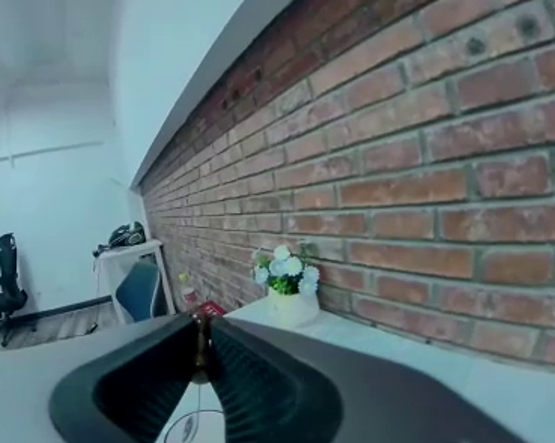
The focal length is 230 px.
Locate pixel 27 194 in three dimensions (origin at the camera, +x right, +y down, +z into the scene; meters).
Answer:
(-2.832, -0.289, 1.579)

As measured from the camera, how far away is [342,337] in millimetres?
456

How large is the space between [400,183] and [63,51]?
126.20 inches

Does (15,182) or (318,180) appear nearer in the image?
(318,180)

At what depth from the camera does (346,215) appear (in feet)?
1.549

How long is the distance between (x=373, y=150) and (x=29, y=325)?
135.05 inches

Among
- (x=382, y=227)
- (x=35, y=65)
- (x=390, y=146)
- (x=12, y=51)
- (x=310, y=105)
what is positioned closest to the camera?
(x=390, y=146)

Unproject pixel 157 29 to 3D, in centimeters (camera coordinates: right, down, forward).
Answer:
(-39.9, -74.4, 61.0)

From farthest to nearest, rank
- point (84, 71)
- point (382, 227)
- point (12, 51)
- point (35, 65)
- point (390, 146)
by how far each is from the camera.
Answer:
point (84, 71) → point (35, 65) → point (12, 51) → point (382, 227) → point (390, 146)

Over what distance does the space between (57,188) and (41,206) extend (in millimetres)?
308

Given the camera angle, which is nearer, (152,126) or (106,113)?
(152,126)

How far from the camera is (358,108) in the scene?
0.392m

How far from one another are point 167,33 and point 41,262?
288.0 centimetres

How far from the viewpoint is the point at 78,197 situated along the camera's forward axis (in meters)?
1.993

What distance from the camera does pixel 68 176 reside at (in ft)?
6.233

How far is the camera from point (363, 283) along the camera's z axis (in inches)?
18.60

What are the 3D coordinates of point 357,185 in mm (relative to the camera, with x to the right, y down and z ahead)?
(151, -65, 439)

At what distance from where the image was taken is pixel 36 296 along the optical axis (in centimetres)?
164.9

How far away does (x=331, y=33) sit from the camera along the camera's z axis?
0.369 m

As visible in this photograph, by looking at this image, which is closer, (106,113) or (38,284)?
(38,284)

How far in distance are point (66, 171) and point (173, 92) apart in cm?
247.8

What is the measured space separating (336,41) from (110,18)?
8.185 ft

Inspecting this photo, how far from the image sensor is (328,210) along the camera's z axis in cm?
50.2
